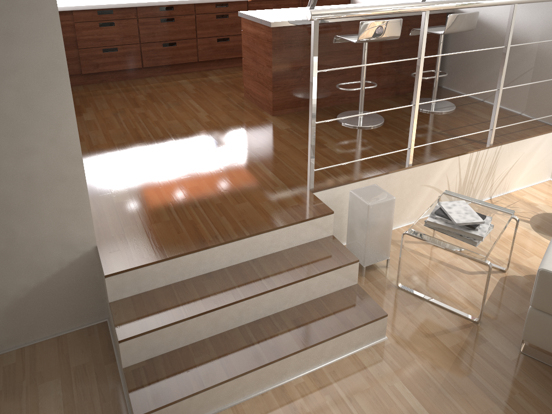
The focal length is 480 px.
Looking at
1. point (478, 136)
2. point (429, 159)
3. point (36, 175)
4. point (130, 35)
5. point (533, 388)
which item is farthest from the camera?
point (130, 35)

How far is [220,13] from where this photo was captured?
503 cm

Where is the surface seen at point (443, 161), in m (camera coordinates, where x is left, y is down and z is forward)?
(-1.14, -0.31, 3.26)

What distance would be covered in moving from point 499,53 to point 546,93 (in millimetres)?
550

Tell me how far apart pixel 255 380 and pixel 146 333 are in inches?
20.1

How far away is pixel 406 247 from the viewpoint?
10.3 ft

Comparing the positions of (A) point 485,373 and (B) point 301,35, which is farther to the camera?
(B) point 301,35

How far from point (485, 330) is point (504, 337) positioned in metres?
0.09

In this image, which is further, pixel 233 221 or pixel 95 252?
pixel 233 221

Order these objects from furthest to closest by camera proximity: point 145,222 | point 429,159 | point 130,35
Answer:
point 130,35 → point 429,159 → point 145,222

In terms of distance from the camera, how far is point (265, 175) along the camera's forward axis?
3.03 metres

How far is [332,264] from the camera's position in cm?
250

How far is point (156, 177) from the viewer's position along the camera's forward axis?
9.85 ft

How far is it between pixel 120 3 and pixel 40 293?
10.8 feet

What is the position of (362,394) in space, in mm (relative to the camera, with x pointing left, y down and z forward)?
(-377, 799, 2232)

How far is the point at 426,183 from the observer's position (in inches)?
129

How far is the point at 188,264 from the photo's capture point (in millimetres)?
2374

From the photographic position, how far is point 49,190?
7.06ft

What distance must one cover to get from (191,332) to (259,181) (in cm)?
104

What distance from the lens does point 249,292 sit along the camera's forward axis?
233cm

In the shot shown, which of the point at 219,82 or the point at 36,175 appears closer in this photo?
the point at 36,175

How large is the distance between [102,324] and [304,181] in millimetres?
1356

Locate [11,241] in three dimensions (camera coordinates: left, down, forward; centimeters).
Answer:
(118, 15, 219)
